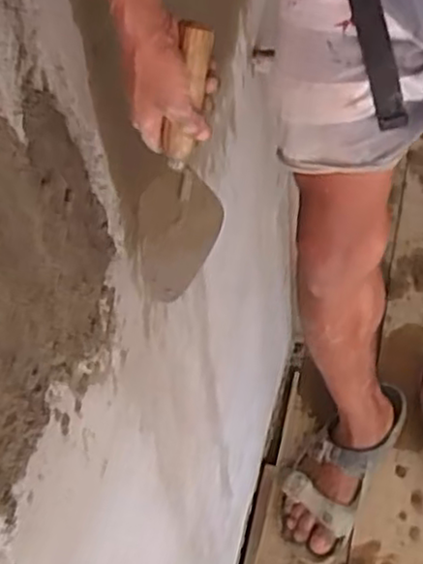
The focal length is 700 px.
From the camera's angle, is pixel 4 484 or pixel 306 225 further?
pixel 4 484

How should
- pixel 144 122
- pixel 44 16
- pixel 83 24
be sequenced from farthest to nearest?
pixel 83 24 → pixel 44 16 → pixel 144 122

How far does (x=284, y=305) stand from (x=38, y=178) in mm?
2058

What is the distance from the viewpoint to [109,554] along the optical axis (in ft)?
4.348

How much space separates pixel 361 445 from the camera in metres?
0.931

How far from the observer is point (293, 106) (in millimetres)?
582

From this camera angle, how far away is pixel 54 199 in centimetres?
90.9

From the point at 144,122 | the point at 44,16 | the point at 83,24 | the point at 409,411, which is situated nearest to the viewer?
the point at 144,122

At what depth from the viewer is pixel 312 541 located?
91.1 centimetres

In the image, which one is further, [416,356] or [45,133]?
[416,356]

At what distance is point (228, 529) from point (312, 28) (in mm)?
2184

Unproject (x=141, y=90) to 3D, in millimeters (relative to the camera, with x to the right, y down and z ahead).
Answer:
(-59, -163, 591)

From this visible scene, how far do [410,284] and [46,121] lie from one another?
2.127ft

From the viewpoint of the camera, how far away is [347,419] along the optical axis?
2.968 feet

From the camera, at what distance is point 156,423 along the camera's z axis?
58.50 inches

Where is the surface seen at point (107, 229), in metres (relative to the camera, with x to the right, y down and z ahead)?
(-0.160, -0.084, 1.101)

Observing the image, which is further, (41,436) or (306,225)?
(41,436)

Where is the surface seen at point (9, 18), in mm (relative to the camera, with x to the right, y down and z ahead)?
(-220, -287, 766)

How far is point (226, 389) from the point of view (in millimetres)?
2113

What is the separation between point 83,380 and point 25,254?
11.21 inches

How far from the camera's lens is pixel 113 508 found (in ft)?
4.257

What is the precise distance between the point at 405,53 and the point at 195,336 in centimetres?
120.1

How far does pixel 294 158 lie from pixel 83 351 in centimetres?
58.0
